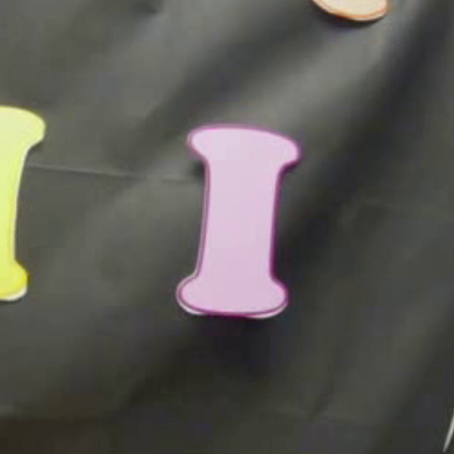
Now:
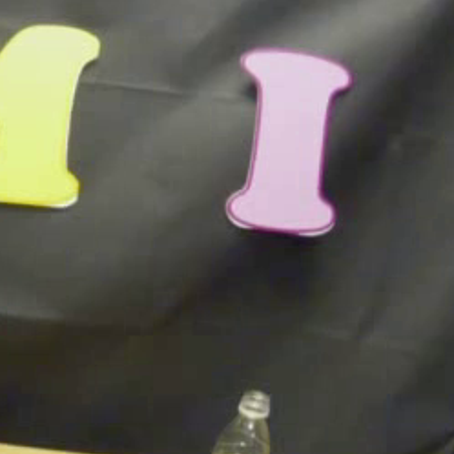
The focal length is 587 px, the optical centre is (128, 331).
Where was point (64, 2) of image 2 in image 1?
[8, 79]
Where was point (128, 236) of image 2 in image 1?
[78, 328]
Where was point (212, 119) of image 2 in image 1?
[159, 202]
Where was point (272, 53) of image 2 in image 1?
[219, 130]
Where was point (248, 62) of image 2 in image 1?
[195, 141]
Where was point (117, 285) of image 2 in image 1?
[69, 374]
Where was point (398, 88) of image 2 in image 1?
[347, 156]
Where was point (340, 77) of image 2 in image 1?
[288, 151]
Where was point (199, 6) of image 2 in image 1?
[145, 79]
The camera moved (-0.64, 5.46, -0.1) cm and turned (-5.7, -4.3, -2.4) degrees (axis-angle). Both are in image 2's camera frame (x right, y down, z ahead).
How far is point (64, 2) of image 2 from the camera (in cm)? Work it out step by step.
Same point in image 1: (8, 79)
Lens distortion: too large to triangulate
Depth by eye ≈ 68.6 cm
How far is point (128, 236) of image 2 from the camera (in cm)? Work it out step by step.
Same point in image 1: (78, 328)
Lens distortion: too large to triangulate
Depth by eye ≈ 76.9 cm
